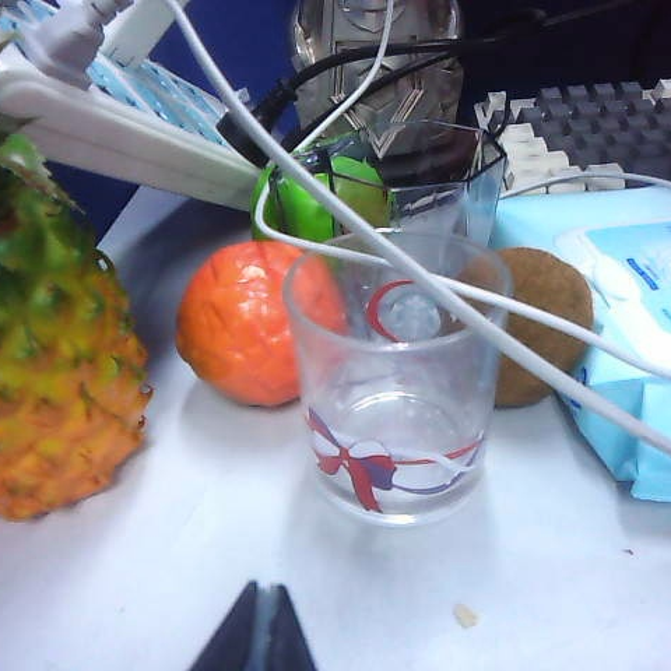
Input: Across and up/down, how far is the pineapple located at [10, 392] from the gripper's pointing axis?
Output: Left by 4.0 inches; down by 1.7 inches.
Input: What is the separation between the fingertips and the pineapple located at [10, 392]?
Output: 6.4 inches.
